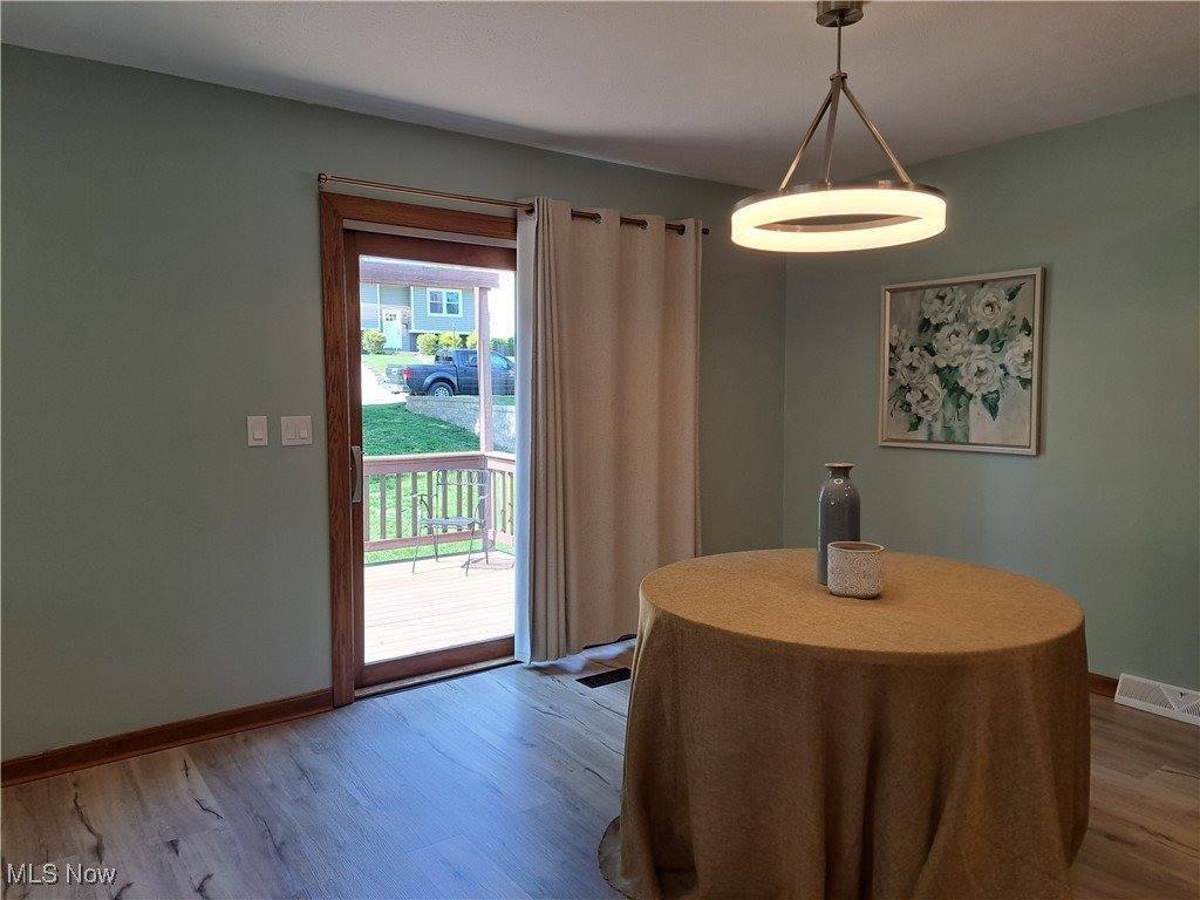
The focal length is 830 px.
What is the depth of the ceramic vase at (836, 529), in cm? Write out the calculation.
Opposite edges: (827, 463), (827, 583)
Actual span ~ 36.2 cm
Span in the image = 583 - 463 = 120 px
Depth = focal length * actual span / span in the image = 830 * 36.2 / 120 = 250.4 cm
